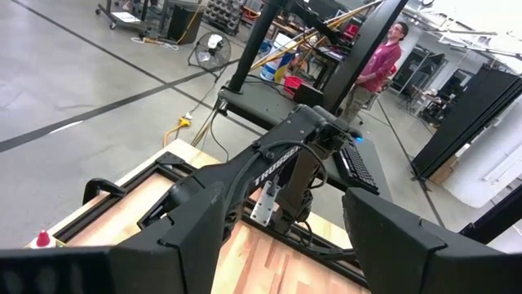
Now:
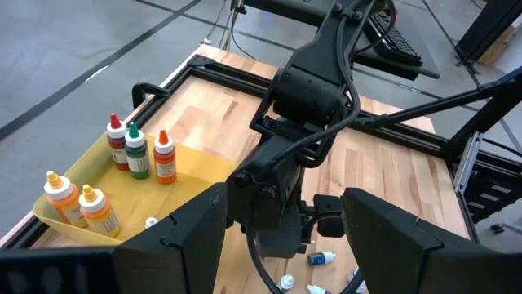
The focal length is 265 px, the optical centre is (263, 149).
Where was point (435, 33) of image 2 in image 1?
[394, 146]
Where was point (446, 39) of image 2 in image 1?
[403, 154]
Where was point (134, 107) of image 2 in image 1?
[84, 202]
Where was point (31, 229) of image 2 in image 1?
out of view
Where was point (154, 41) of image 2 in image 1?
[137, 106]
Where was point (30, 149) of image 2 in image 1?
out of view
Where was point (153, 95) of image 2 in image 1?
[108, 193]
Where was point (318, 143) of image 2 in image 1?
moved
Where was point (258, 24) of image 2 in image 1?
hidden
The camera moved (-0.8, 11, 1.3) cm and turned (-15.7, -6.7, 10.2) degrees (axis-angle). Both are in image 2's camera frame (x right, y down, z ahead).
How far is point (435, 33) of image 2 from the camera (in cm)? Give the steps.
Match in image 1: (394, 146)
Lens distortion: small
Corrected for the turn = (394, 146) rotated by (15.7, 6.7, -10.2) degrees = (434, 39)
Parallax in y = 39 - 33 = 6 px, too small to triangulate
Estimated depth ≈ 391.3 cm
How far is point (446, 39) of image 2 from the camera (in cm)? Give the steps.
Match in image 1: (403, 154)
Lens distortion: small
Corrected for the turn = (403, 154) rotated by (15.7, 6.7, -10.2) degrees = (445, 46)
Parallax in y = 46 - 39 = 7 px, too small to triangulate
Estimated depth ≈ 382.1 cm
